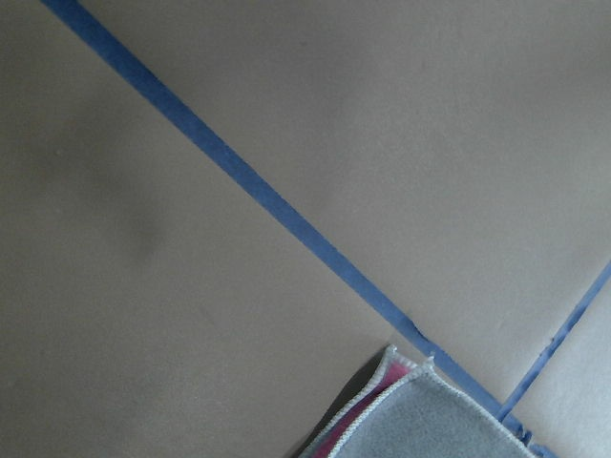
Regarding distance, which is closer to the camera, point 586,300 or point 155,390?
point 155,390

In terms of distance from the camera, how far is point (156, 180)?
0.661 ft

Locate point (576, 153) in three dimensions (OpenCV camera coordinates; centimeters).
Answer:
(17.7, -5.2, 29.1)

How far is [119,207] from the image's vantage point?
19.8 cm

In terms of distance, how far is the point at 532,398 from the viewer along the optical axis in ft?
1.05

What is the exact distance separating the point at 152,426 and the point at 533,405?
263 mm

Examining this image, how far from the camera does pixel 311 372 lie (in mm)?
249

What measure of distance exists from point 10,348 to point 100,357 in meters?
0.04

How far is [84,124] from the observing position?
187mm

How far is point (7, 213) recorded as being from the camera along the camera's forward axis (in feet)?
0.60

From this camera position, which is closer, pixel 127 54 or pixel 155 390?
pixel 127 54

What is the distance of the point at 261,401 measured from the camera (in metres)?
0.24

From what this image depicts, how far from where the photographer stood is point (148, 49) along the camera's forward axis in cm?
19.1

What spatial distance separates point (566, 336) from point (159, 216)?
292mm

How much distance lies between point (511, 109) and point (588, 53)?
0.07 meters

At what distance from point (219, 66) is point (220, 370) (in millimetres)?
150

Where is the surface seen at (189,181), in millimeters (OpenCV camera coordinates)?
(-54, -23, 207)

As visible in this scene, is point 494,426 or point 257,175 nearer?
point 257,175

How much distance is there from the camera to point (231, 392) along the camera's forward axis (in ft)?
0.77

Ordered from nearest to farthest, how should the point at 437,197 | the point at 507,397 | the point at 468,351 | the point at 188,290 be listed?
the point at 188,290 < the point at 437,197 < the point at 468,351 < the point at 507,397

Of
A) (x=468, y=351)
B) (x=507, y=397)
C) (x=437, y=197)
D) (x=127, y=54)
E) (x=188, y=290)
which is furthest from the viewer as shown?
(x=507, y=397)

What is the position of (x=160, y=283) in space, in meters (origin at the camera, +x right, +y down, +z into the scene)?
(-0.069, 0.025, 0.211)

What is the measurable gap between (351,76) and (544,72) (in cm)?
13.1
